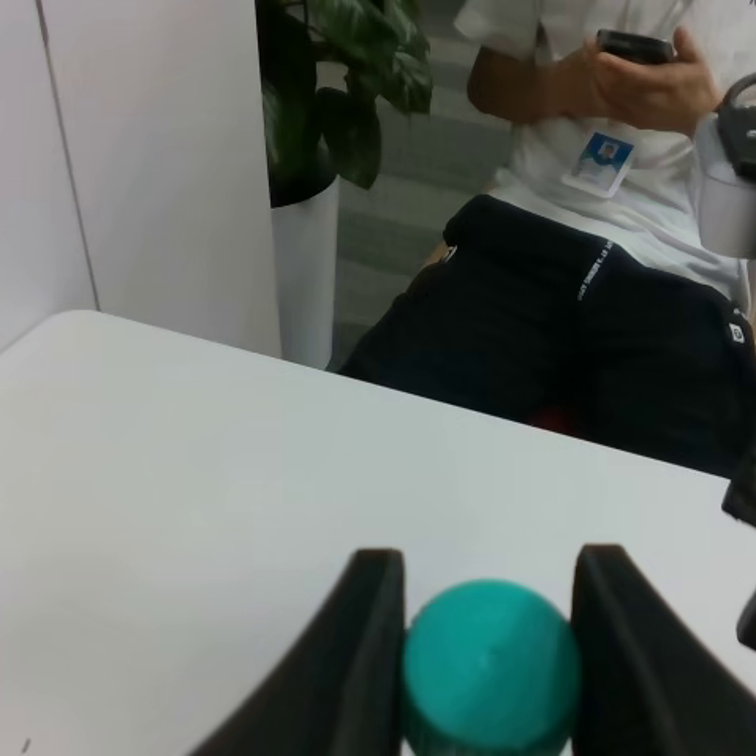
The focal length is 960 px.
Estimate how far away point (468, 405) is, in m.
0.87
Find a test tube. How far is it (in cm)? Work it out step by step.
Location: (491, 676)
Edge pixels: (404, 667), (579, 667)
Size in pixels = 579 - 404 = 175 px
Physical size ≈ 2.0 cm
Distance from the camera = focal length * physical size / size in pixels = 960 * 2.0 / 175 = 11.0 cm
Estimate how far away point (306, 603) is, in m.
0.53
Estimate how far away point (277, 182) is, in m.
1.13
